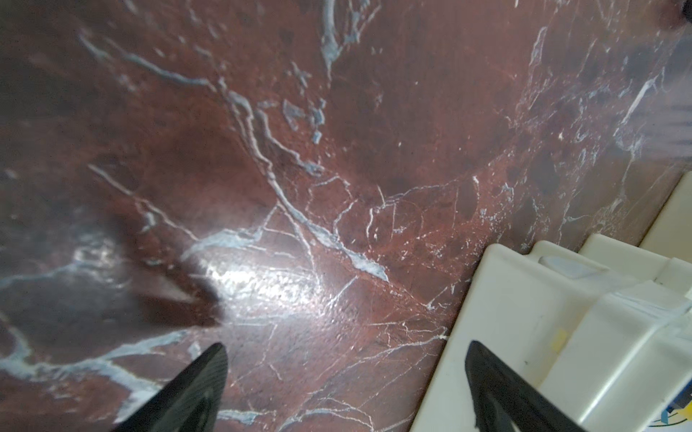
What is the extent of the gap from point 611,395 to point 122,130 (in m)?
0.24

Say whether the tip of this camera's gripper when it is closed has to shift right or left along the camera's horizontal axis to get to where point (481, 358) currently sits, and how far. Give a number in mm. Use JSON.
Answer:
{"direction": "right", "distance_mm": 48}

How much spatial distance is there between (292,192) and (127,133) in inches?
2.03

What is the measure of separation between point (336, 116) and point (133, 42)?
0.198 feet

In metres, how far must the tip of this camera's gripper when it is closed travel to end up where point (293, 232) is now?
0.05

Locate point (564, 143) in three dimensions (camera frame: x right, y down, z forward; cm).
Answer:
(15.9, -4.9, 17.5)

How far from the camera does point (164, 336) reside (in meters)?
0.10

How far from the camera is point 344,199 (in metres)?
0.11

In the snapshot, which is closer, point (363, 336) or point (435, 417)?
point (363, 336)

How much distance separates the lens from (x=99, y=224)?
0.240ft

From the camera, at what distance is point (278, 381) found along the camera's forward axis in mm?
133

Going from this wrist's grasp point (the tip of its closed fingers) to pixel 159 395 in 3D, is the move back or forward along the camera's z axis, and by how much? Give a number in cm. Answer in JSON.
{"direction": "back", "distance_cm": 2.8}

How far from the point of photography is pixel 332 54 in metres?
0.09

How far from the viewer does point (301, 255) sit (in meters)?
0.11

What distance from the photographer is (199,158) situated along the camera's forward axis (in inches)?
3.10

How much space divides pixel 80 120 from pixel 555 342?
22.7 cm

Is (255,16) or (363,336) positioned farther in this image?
(363,336)

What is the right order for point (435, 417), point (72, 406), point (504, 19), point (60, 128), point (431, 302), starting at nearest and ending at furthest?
1. point (60, 128)
2. point (72, 406)
3. point (504, 19)
4. point (431, 302)
5. point (435, 417)

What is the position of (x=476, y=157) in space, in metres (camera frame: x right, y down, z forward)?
(0.075, -0.031, 0.138)

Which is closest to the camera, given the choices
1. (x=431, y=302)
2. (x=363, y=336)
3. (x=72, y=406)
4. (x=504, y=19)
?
(x=72, y=406)

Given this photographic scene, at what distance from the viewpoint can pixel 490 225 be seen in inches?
6.74

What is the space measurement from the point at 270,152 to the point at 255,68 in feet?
0.08

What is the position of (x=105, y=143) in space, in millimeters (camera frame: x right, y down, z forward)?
(-67, -19, 67)

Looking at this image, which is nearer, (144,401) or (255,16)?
(255,16)

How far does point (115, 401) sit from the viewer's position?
96 millimetres

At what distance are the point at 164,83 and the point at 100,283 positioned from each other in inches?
2.52

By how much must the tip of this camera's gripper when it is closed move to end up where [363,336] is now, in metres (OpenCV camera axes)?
(0.011, 0.021, 0.058)
